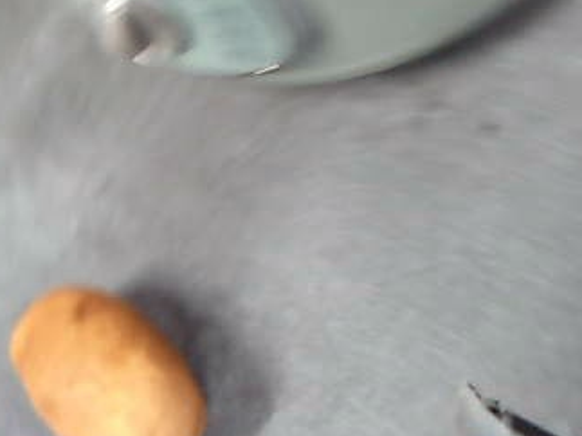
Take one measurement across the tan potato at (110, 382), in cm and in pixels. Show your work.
True size ≈ 5.6 cm
Opposite edges: (57, 435), (159, 334)
Size in the image = √((159 − 57)² + (435 − 334)²) = 144 px
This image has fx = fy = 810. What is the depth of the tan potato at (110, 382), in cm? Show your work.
Distance = focal length × true size ÷ size in the image = 810 × 5.6 ÷ 144 = 31.5 cm
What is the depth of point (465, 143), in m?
0.33
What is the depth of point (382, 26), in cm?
29.7
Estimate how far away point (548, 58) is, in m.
0.32
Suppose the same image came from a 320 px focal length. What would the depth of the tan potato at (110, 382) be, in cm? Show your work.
Distance = focal length × true size ÷ size in the image = 320 × 5.6 ÷ 144 = 12.4 cm
